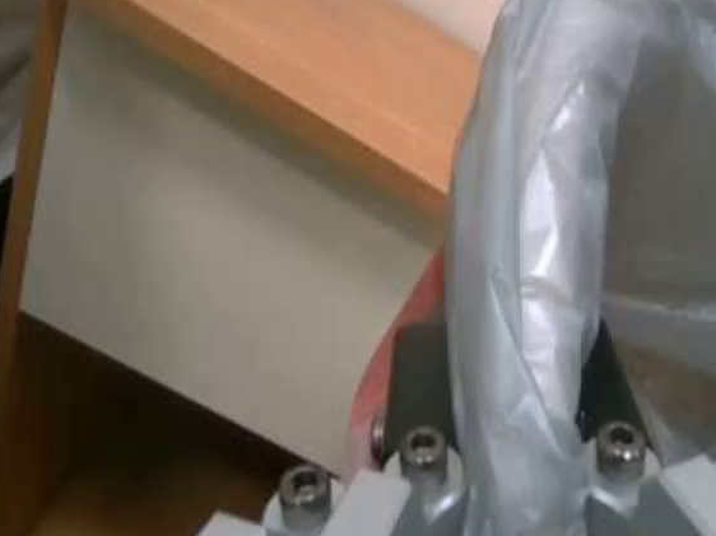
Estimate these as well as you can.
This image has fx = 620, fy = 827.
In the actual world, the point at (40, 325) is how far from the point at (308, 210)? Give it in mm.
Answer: 198 millimeters
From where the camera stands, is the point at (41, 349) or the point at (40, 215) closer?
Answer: the point at (40, 215)
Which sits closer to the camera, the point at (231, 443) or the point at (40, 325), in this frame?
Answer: the point at (40, 325)
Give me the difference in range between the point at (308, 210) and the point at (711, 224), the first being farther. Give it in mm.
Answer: 167 millimeters
